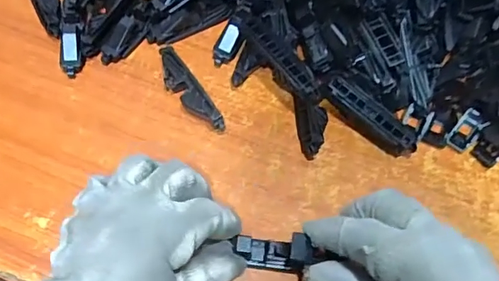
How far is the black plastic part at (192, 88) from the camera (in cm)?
34.7
